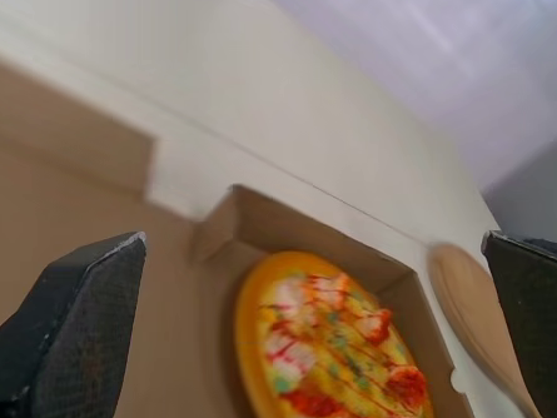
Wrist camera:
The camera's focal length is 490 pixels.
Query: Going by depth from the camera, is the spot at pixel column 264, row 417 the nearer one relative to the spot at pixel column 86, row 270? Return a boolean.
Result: false
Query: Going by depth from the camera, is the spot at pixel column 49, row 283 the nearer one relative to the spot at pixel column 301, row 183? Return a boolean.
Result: true
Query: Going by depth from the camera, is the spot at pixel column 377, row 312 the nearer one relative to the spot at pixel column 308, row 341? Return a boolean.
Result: false
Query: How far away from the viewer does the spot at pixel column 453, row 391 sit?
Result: approx. 333 mm
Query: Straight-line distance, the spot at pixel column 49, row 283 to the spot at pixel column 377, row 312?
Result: approx. 298 mm
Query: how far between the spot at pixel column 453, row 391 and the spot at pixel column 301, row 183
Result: approx. 208 mm
